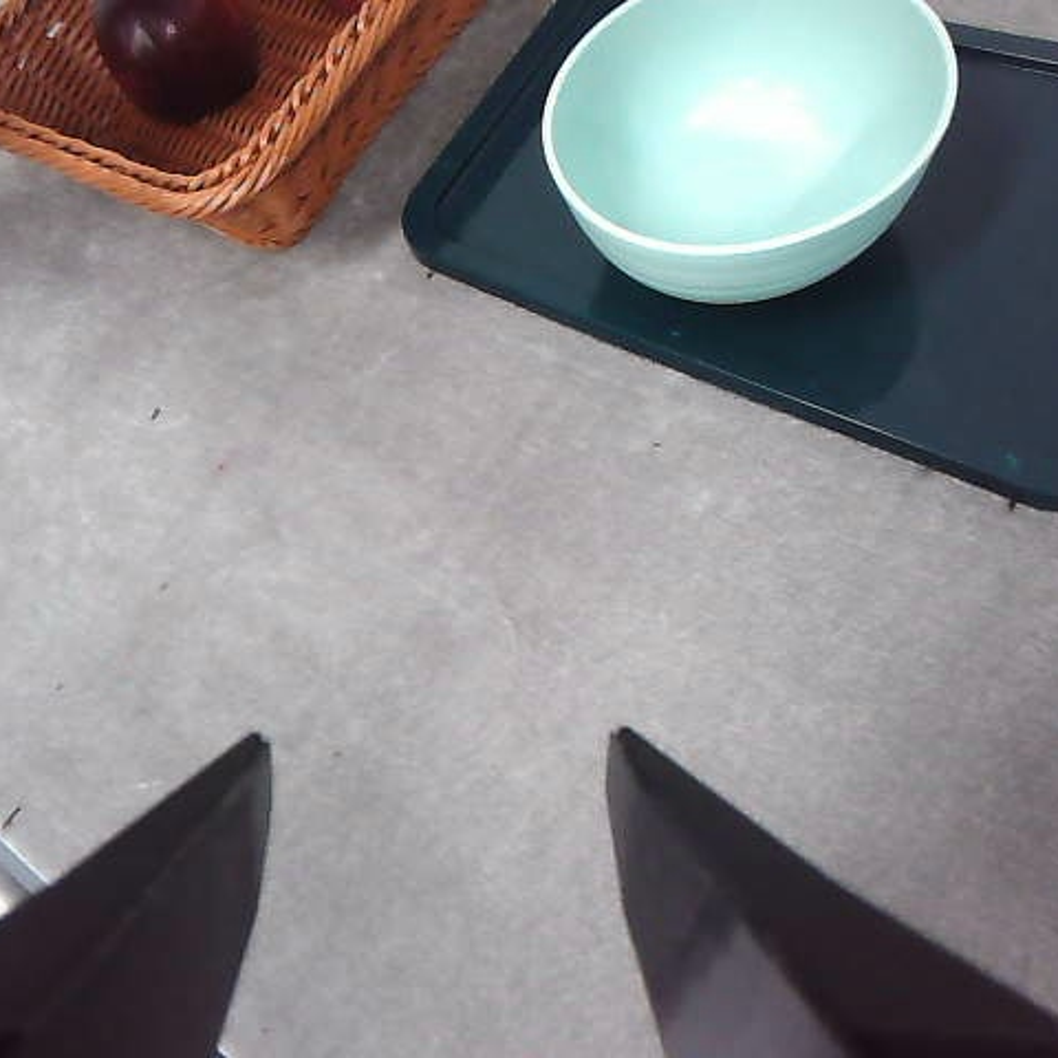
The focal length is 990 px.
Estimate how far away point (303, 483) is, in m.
0.360
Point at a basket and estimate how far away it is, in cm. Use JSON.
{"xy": [241, 166], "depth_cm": 34.8}
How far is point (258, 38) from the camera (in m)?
0.456
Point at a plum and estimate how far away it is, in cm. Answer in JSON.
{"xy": [179, 47], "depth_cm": 41.4}
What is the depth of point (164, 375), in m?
0.403
